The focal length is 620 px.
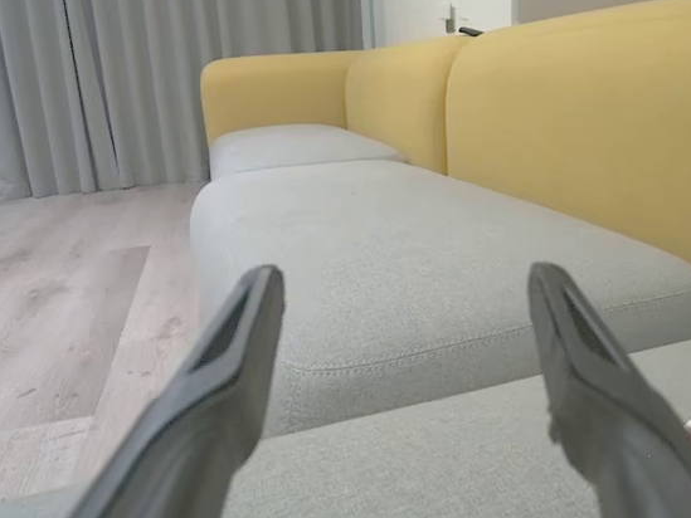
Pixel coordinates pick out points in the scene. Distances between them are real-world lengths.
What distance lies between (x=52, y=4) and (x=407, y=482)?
3541 millimetres

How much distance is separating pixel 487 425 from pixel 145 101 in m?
3.389

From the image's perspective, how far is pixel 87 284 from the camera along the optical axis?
1.894m

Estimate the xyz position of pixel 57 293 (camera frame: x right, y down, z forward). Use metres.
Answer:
(-0.826, 0.098, 1.847)

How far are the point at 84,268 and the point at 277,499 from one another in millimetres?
1930

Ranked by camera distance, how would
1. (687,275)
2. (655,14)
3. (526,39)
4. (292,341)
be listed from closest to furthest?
(292,341) → (687,275) → (655,14) → (526,39)

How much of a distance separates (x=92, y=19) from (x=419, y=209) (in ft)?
9.686

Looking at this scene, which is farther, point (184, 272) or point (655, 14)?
point (184, 272)

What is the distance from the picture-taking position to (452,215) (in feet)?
2.954

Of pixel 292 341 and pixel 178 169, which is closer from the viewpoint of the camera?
pixel 292 341

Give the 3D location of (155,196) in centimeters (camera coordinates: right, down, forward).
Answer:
(-94.8, -31.7, 317.3)

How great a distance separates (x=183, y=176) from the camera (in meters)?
3.550

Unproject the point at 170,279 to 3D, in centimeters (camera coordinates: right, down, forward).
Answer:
(-51.6, 6.0, 188.6)

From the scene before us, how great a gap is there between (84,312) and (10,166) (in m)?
2.067

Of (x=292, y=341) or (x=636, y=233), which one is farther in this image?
(x=636, y=233)

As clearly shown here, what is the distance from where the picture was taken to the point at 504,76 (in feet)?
4.159

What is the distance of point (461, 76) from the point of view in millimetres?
1489

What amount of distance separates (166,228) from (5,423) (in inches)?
55.83

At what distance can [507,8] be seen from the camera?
1814 millimetres

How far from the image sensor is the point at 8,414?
120.2cm

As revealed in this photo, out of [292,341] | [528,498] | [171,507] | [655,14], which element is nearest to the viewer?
[171,507]

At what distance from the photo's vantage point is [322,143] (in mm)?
2006

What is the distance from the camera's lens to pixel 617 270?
26.92 inches
